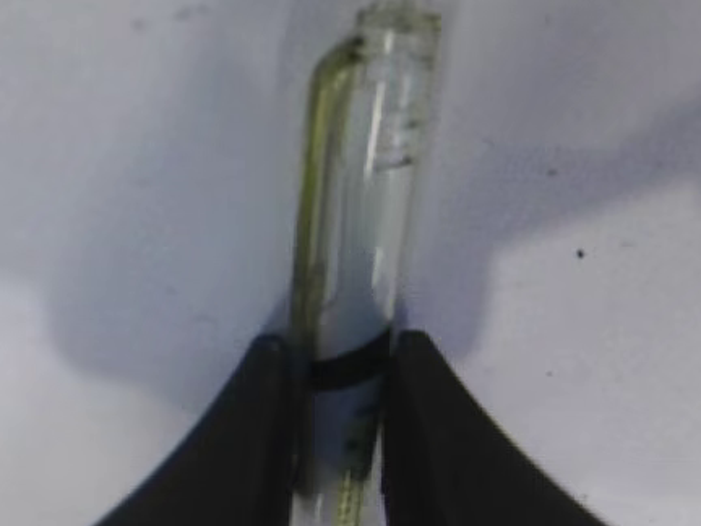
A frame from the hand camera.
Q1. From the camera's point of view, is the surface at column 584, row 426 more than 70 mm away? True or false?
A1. True

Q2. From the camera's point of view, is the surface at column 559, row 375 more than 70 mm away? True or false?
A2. True

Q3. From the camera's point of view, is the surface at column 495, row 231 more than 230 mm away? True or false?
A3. False

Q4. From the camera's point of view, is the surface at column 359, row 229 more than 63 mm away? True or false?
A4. True

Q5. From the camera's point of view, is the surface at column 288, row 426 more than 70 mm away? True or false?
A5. True

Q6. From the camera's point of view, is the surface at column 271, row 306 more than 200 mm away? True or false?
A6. False

